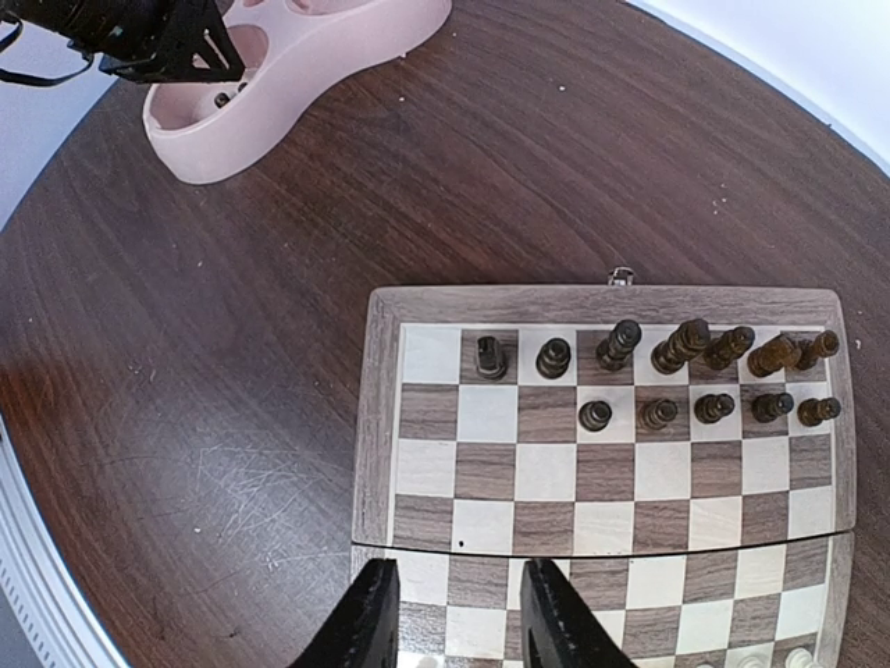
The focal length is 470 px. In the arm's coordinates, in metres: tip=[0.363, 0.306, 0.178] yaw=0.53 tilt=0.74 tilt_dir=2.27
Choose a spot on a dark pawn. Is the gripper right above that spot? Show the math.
Dark pawn: at (616, 348)
Where the gripper would land: (500, 523)
Error right in the image ~ 0.057 m
Error up in the image ~ 0.078 m
Image right, in the arm's axes = (cos(yaw), sin(yaw)) = (cos(0.53), sin(0.53)) = (0.863, 0.506)
Image up, in the arm's axes = (-sin(yaw), cos(yaw)) = (-0.506, 0.863)
Move = error right * image right + error up * image up = 0.057 * (0.863, 0.506) + 0.078 * (-0.506, 0.863) = (0.010, 0.096) m
Target = tip + move = (0.363, 0.306) + (0.010, 0.096) = (0.373, 0.402) m
Length of the move = sqrt(0.010**2 + 0.096**2) = 0.097 m
Lined up (within 0.02 m)? 0.097 >= 0.02, so no
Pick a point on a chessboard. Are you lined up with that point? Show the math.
Chessboard: at (480, 469)
Where the gripper would land: (500, 523)
Error right in the image ~ -0.009 m
Error up in the image ~ 0.028 m
Image right, in the arm's axes = (cos(yaw), sin(yaw)) = (cos(0.53), sin(0.53)) = (0.863, 0.506)
Image up, in the arm's axes = (-sin(yaw), cos(yaw)) = (-0.506, 0.863)
Move = error right * image right + error up * image up = -0.009 * (0.863, 0.506) + 0.028 * (-0.506, 0.863) = (-0.022, 0.020) m
Target = tip + move = (0.363, 0.306) + (-0.022, 0.020) = (0.341, 0.326) m
Length of the move = sqrt((-0.022)**2 + 0.020**2) = 0.030 m
Lined up (within 0.02 m)? 0.030 >= 0.02, so no
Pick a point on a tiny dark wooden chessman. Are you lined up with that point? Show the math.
Tiny dark wooden chessman: at (737, 341)
Where the gripper would land: (500, 523)
Error right in the image ~ 0.118 m
Error up in the image ~ 0.076 m
Image right, in the arm's axes = (cos(yaw), sin(yaw)) = (cos(0.53), sin(0.53)) = (0.863, 0.506)
Image up, in the arm's axes = (-sin(yaw), cos(yaw)) = (-0.506, 0.863)
Move = error right * image right + error up * image up = 0.118 * (0.863, 0.506) + 0.076 * (-0.506, 0.863) = (0.063, 0.125) m
Target = tip + move = (0.363, 0.306) + (0.063, 0.125) = (0.426, 0.431) m
Length of the move = sqrt(0.063**2 + 0.125**2) = 0.140 m
Lined up (within 0.02 m)? 0.140 >= 0.02, so no
